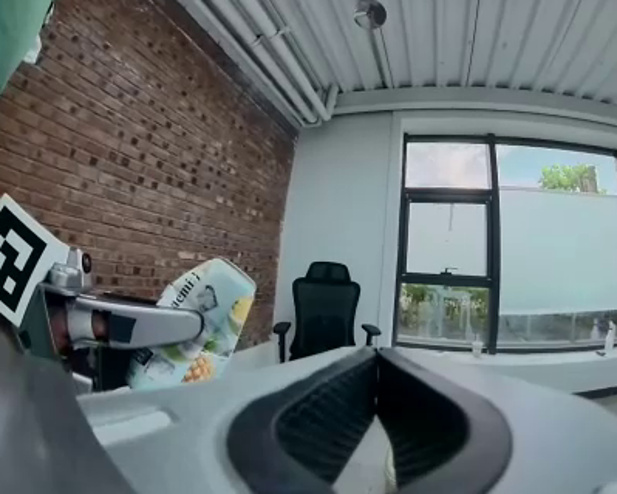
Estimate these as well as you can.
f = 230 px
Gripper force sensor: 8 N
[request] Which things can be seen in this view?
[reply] There is a robot gripper, a colorful package with fruit pictures, a black-and-white marker, an office chair, a brick wall, ceiling pipes and a large window.
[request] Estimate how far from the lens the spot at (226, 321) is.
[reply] 8.3 in.
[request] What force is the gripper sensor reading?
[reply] The gripper force sensor reads 8 N.
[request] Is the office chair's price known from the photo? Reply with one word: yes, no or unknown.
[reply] Unknown
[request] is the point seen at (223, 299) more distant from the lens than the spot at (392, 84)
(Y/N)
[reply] N.
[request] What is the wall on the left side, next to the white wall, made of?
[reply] Brick
